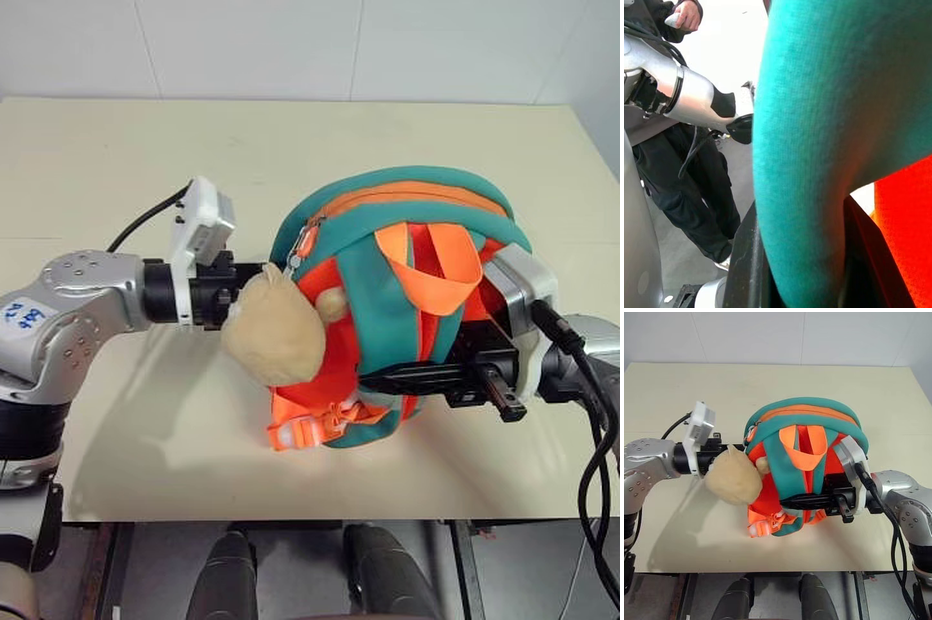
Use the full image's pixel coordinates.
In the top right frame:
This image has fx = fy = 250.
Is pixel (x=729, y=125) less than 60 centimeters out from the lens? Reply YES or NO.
YES
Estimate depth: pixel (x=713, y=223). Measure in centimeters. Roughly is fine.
Approximately 97 centimeters.
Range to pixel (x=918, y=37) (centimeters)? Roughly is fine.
Depth: 5 centimeters.
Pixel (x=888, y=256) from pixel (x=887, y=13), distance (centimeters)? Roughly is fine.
Roughly 6 centimeters in a straight line.
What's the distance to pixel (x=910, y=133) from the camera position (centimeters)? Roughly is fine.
Somewhere near 6 centimeters.
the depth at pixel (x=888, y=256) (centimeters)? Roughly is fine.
About 6 centimeters from the camera.
